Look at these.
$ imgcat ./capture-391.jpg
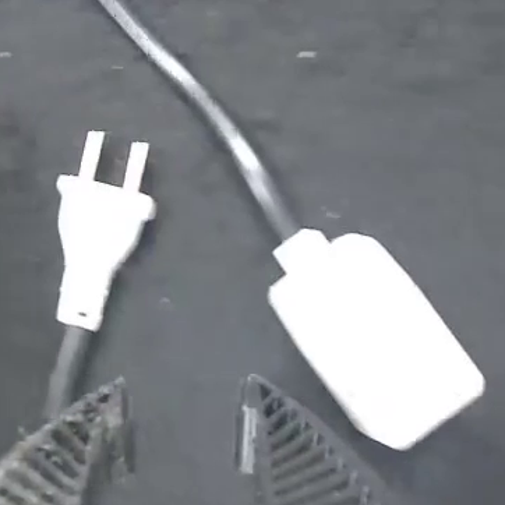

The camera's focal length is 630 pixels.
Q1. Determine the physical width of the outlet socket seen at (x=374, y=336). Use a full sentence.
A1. Edge to edge, the outlet socket seen at (x=374, y=336) spans 32 millimeters.

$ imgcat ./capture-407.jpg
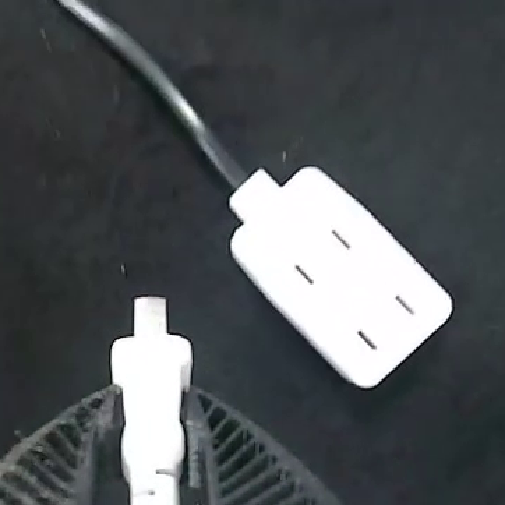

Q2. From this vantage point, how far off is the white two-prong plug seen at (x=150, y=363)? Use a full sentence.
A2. The distance from the camera to the white two-prong plug seen at (x=150, y=363) is 127 millimeters.

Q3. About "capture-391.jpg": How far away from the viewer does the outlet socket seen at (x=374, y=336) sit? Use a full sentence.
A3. The distance between the lens and the outlet socket seen at (x=374, y=336) is 153 millimeters.

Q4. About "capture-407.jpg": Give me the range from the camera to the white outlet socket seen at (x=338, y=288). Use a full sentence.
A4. Seen from the camera, the white outlet socket seen at (x=338, y=288) lies at a depth of 143 millimeters.

